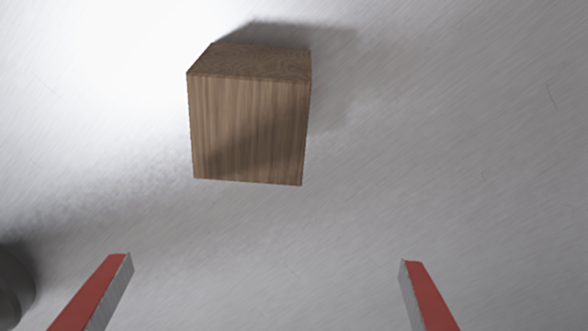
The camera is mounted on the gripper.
Determine, in the wrist camera frame, whether the TCP must shift up or down to point straight at the block located at 249,113.
up
In the image from the wrist camera, what shift lines the gripper up on the point at 549,323?
0.196 metres to the right, then 0.148 metres down
is it lined up with the point at 390,183 within 0.039 metres or not
Yes or no?
no
how far do my fingers have to go to hit the point at 59,84, each way
0.113 metres to the left, then 0.031 metres up, then 0.094 metres forward
